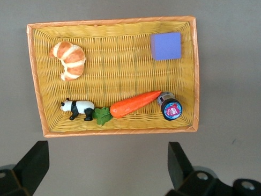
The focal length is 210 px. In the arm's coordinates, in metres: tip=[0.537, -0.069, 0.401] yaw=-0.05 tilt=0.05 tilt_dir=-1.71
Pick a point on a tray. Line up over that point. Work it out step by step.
Tray: at (36, 84)
Going straight down, the gripper lands at: (118, 78)
Gap right in the picture ~ -0.196 m
Gap up in the picture ~ -0.003 m
Picture right, in the arm's axes = (cos(yaw), sin(yaw)) = (cos(-0.05), sin(-0.05)) = (0.999, -0.050)
Picture up, in the arm's axes = (-sin(yaw), cos(yaw)) = (0.050, 0.999)
Move = gap right * picture right + gap up * picture up = -0.196 * (0.999, -0.050) + (-0.003) * (0.050, 0.999) = (-0.196, 0.007) m
New position = tip + move = (0.537, -0.069) + (-0.196, 0.007) = (0.341, -0.062) m
Distance to move = sqrt((-0.196)**2 + 0.007**2) = 0.196 m
Already lined up (within 0.02 m)? 0.196 >= 0.02, so no
